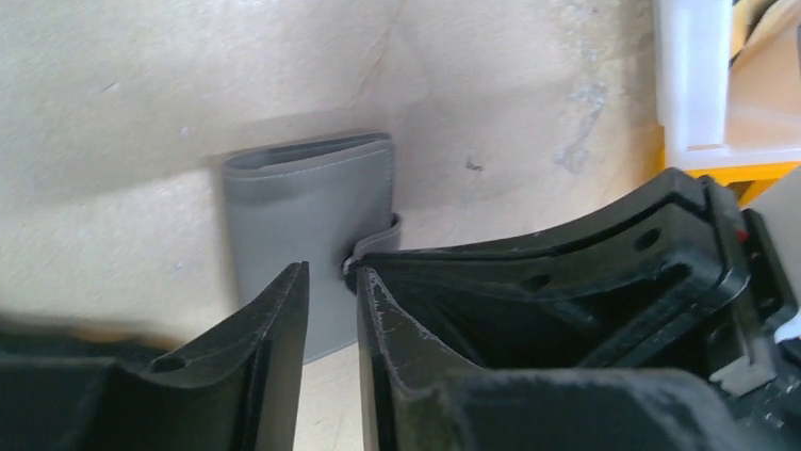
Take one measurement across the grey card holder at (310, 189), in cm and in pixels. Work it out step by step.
Real size ≈ 7.4 cm
Edges: (234, 261), (398, 239)
Size in pixels = √((398 - 234)² + (261 - 239)²) = 165 px
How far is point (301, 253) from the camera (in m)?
0.19
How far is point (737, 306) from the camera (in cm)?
10.5
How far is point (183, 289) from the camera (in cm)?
19.8
